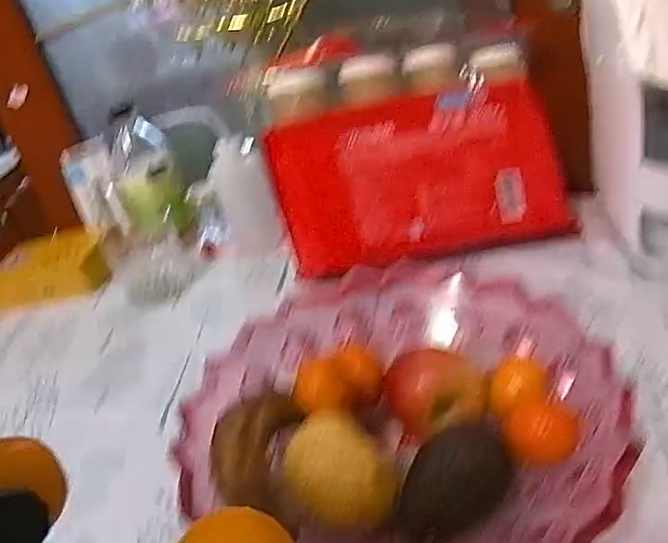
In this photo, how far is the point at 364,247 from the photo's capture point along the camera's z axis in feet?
1.720

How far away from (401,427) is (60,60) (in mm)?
666

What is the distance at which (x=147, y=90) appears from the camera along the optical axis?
712 mm

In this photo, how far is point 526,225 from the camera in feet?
1.737

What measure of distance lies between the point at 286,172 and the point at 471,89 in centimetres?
19.4

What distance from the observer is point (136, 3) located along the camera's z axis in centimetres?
64.4

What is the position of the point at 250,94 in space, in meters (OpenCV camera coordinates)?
(-0.074, -0.177, 0.533)

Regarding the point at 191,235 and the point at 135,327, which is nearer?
the point at 135,327

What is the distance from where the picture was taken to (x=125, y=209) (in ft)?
2.213

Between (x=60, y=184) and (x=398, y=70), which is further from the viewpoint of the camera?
(x=60, y=184)

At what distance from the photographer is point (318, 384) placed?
0.332 m

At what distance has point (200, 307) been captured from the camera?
0.564m

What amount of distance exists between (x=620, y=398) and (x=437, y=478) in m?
0.119

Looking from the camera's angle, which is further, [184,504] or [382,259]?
[382,259]

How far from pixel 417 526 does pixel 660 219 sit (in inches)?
14.44

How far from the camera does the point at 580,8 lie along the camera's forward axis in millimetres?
540

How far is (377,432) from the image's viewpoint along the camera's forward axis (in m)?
0.375

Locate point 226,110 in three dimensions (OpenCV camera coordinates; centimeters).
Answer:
(-13.3, -22.1, 72.6)

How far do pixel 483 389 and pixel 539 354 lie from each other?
0.183 ft

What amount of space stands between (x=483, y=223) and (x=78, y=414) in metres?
0.417

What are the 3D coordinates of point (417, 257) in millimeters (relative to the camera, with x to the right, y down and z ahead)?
(79, -16, 535)

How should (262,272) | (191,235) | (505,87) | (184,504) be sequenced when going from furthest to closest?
(191,235) → (262,272) → (505,87) → (184,504)

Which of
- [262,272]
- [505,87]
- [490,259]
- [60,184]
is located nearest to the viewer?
[505,87]
